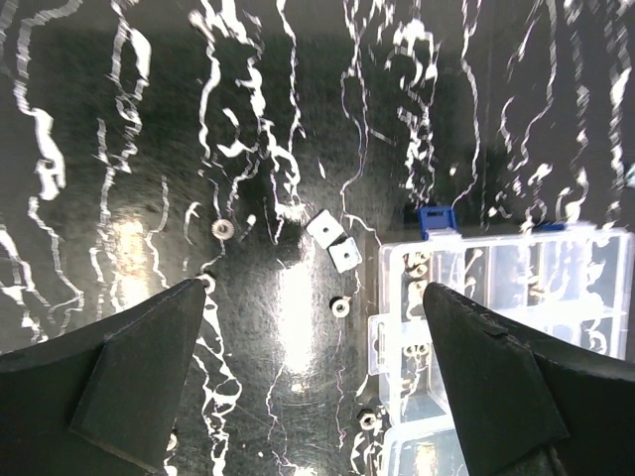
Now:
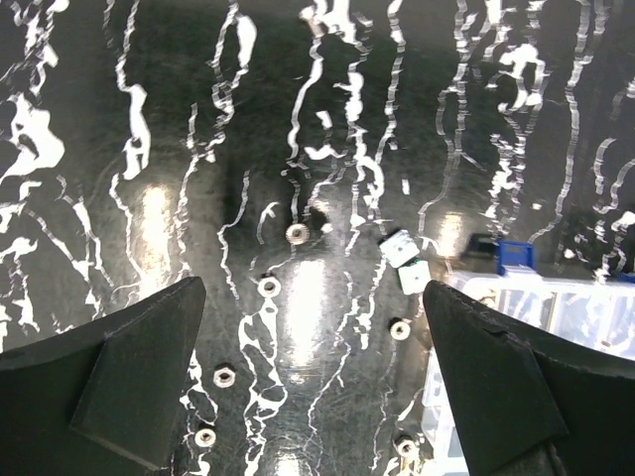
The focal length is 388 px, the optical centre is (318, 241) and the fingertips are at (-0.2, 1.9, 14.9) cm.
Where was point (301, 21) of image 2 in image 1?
[193, 26]
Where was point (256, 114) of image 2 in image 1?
[164, 121]
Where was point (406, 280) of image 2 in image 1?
[337, 258]
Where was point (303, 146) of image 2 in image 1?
[215, 145]
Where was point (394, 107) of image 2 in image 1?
[296, 98]
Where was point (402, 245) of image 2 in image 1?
[327, 225]
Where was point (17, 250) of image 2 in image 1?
out of view
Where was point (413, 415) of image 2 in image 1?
[369, 388]
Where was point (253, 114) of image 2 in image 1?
[161, 121]
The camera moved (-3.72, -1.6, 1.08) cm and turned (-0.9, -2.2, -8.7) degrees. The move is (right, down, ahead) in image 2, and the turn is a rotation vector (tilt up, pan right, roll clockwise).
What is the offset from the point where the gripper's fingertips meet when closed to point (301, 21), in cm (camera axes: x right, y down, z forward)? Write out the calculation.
In image 1: (193, 26)
Lens distortion: small
With the camera's turn undone = (193, 26) rotated by (0.9, 2.2, 8.7) degrees = (242, 5)
Shift in x = 242 - 301 = -59 px
Pixels from centre = 242 - 318 = -76 px
Depth = (focal length · move right - pixels from centre · move ahead) / shift = (388 · (-3.72) - (-76) · 1.08) / (-59) = (-1443.36 - (-82.08)) / (-59) = -1361.28 / (-59) = 23.1 cm
Right of the camera ≈ -1.0 cm
Down from the camera ≈ -13.3 cm
Offset = (right, down, depth) - fingertips = (-1.0, -13.3, 23.1) - (-0.2, 1.9, 14.9) = (-0.8, -15.2, 8.2) cm
Between the fingers? no
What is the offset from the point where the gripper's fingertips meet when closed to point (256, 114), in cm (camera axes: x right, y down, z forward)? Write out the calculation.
In image 1: (164, 121)
Lens distortion: small
With the camera's turn undone = (164, 121) rotated by (0.9, 2.2, 8.7) degrees = (200, 95)
Shift in x = 200 - 256 = -56 px
Pixels from centre = 200 - 318 = -118 px
Depth = (focal length · move right - pixels from centre · move ahead) / shift = (388 · (-3.72) - (-118) · 1.08) / (-56) = (-1443.36 - (-127.44)) / (-56) = -1315.92 / (-56) = 23.5 cm
Right of the camera = (x - centre x) · depth / focal length = (256 - 318) · 23.5 / 388 = -3.8 cm
Down from the camera = (y - centre y) · depth / focal length = (114 - 241) · 23.5 / 388 = -7.7 cm
Offset = (right, down, depth) - fingertips = (-3.8, -7.7, 23.5) - (-0.2, 1.9, 14.9) = (-3.6, -9.6, 8.6) cm
Between the fingers? no
